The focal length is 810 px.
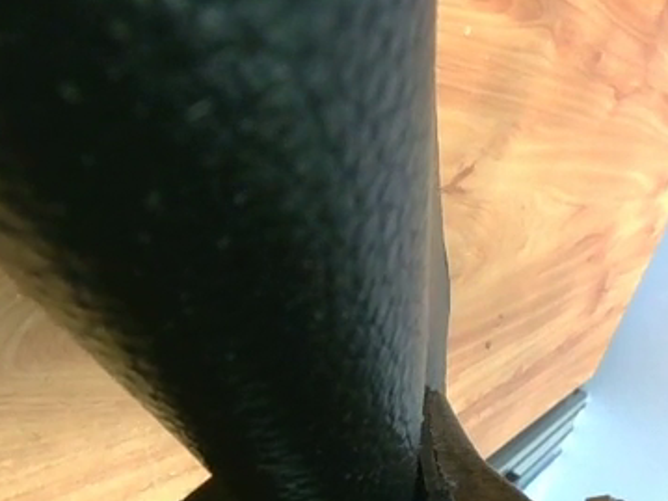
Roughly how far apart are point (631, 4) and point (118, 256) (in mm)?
357

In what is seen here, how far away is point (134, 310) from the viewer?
5.0 centimetres

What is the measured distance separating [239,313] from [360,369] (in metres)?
0.015

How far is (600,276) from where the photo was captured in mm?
572

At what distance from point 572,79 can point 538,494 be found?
60.2 cm

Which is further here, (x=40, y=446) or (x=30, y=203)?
(x=40, y=446)

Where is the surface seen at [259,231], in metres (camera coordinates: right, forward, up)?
(-0.004, 0.048, 0.001)

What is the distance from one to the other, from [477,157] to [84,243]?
0.837 feet

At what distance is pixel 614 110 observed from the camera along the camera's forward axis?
1.332 feet

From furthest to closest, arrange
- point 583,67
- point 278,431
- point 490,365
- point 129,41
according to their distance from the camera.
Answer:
point 490,365
point 583,67
point 278,431
point 129,41

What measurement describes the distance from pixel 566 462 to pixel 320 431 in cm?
82.3

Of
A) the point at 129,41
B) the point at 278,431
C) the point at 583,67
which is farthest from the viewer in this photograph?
the point at 583,67

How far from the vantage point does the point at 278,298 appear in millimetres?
53

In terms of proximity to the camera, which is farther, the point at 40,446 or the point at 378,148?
the point at 40,446

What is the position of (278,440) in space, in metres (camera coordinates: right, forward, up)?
(-0.004, 0.064, -0.015)

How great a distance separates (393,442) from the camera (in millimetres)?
77

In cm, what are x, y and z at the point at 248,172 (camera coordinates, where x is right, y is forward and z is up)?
(-0.5, 4.4, 0.4)

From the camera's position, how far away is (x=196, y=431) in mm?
64

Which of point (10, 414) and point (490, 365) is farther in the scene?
point (490, 365)

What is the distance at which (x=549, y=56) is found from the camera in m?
0.302

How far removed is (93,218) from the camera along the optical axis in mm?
44

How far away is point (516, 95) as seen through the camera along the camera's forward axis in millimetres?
293
